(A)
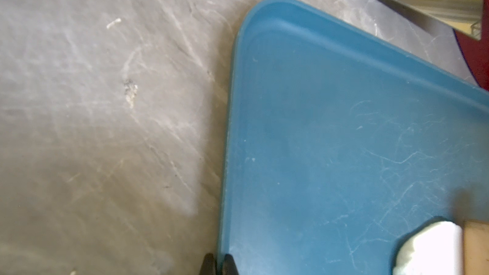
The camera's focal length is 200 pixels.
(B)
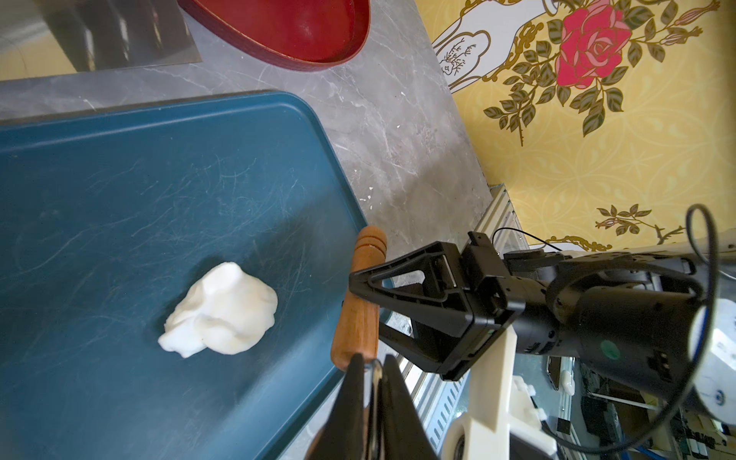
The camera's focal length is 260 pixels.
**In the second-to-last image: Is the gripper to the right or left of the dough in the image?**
left

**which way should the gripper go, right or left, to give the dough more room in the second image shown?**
right

